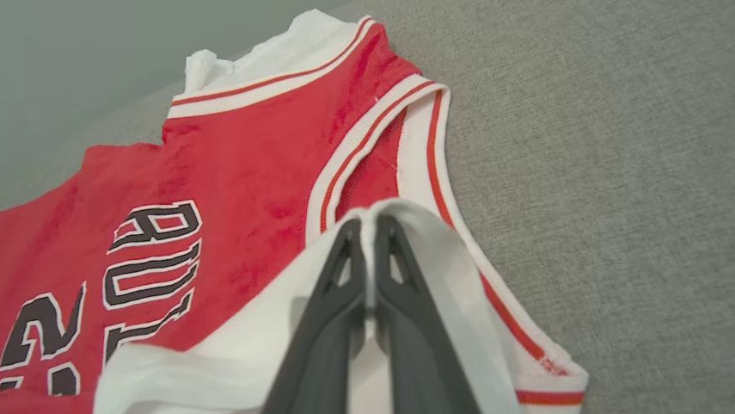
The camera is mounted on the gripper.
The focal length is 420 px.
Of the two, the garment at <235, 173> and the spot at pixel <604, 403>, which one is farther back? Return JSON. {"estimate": "garment at <235, 173>"}
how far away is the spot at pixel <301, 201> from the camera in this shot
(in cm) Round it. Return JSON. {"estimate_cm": 20}
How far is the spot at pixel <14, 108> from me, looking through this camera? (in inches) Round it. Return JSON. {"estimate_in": 26}
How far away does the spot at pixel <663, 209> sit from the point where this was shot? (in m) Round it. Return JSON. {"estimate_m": 0.14}
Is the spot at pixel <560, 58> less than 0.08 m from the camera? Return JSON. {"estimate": false}
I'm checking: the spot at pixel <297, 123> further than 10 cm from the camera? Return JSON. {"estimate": true}
